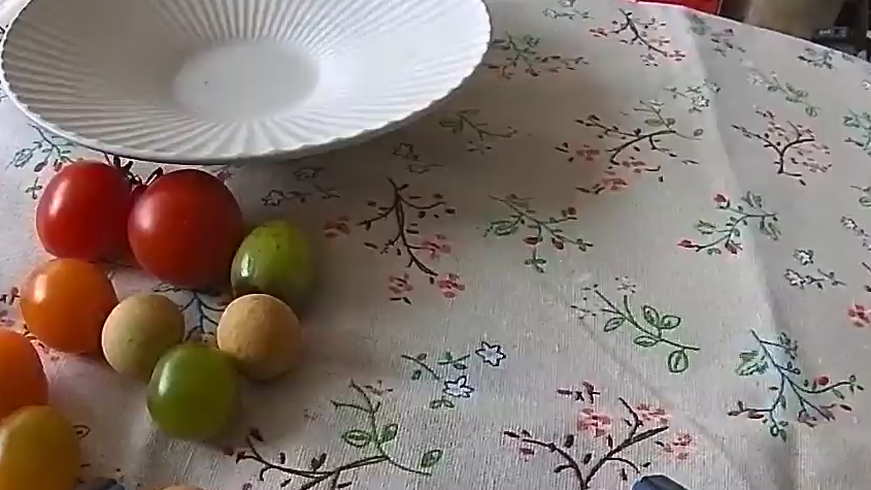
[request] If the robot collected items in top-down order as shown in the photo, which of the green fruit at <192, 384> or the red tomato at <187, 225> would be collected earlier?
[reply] the red tomato
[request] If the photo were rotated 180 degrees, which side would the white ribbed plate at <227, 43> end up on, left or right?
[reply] right
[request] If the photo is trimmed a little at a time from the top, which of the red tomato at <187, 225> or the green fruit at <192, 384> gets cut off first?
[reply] the red tomato
